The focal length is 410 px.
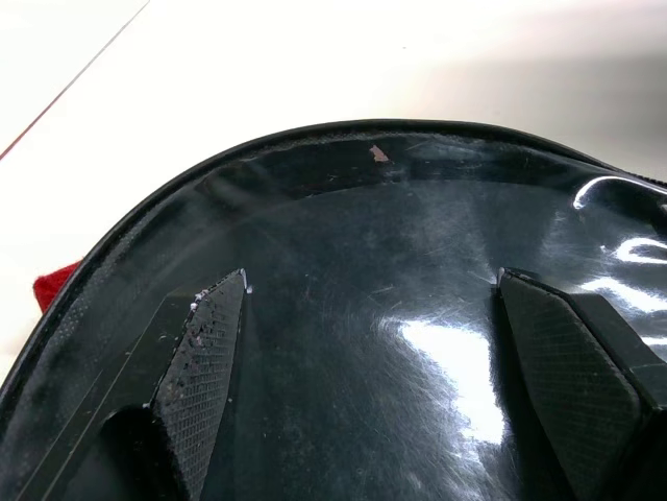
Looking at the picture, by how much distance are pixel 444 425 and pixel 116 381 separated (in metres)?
0.064

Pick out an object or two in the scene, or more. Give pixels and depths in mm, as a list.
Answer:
- table tennis paddle [396, 312]: 103 mm

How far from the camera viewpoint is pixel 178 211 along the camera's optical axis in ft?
0.404

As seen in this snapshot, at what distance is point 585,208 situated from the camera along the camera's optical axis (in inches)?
4.53

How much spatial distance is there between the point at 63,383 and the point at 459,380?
0.303 feet

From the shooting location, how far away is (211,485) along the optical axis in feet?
0.274

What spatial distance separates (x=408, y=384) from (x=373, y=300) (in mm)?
23

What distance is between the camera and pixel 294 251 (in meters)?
0.117

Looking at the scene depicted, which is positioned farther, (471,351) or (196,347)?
(471,351)

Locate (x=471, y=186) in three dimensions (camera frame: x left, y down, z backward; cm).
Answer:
(-4.2, -2.0, -12.4)

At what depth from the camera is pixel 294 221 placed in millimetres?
124

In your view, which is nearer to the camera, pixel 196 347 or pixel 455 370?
pixel 196 347

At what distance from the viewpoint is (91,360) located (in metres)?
0.101

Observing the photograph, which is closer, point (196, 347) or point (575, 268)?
point (196, 347)

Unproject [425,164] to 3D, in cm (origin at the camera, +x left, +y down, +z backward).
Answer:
(-2.9, -2.7, -12.6)

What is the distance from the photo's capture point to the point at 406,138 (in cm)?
12.6

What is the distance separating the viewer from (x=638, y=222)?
0.360 feet

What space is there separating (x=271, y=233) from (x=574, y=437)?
8.8 centimetres
